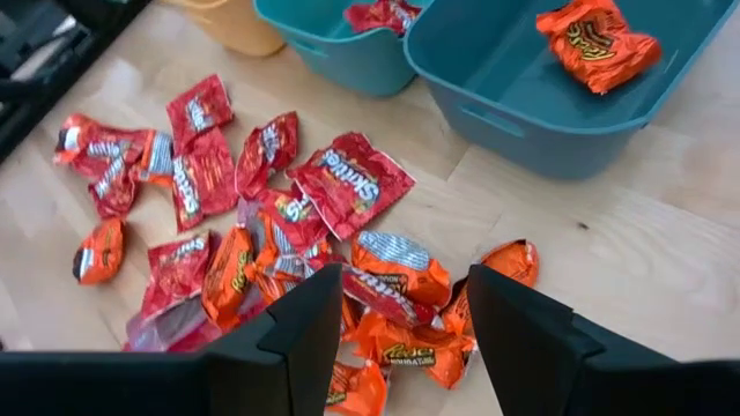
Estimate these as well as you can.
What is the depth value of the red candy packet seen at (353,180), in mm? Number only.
279
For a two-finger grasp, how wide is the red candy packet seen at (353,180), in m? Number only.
0.069
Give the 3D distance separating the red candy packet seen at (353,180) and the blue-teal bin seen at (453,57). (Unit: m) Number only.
0.115
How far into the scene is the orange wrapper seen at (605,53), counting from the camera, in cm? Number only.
24.3
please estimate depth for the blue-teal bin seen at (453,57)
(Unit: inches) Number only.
10.5
